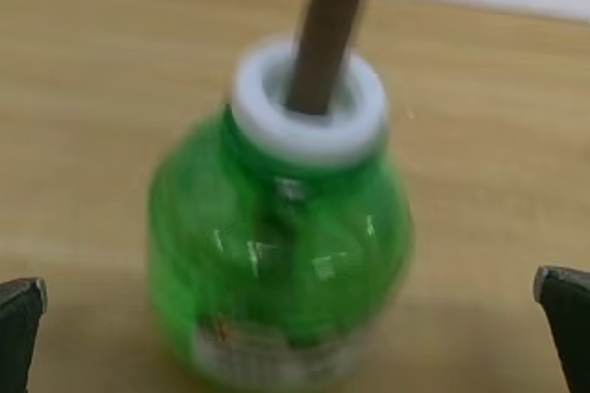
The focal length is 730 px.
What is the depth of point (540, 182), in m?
0.156
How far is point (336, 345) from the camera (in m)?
0.111
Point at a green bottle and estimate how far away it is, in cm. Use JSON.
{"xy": [282, 253], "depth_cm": 10.1}
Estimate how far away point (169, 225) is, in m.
0.108
